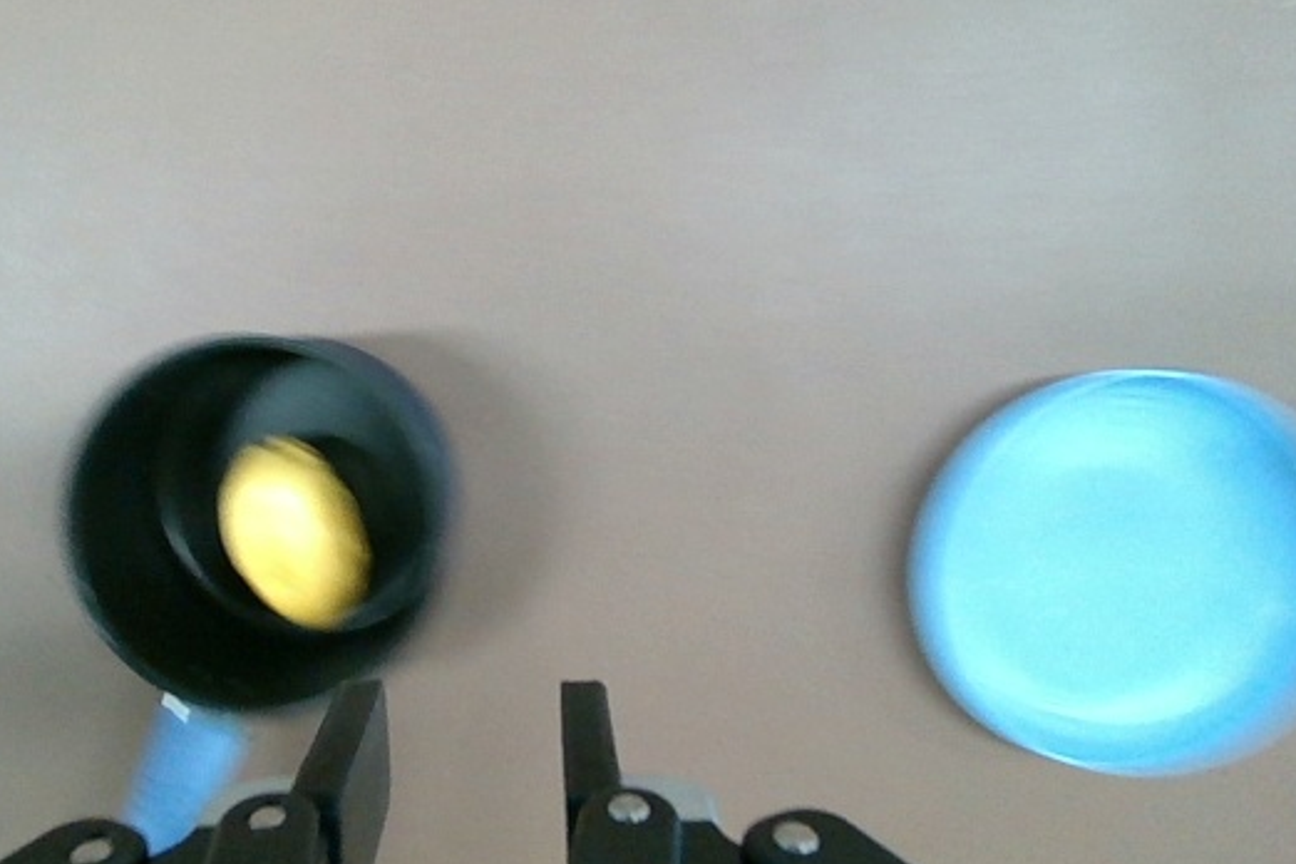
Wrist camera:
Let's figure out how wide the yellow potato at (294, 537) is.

Roughly 0.060 m.

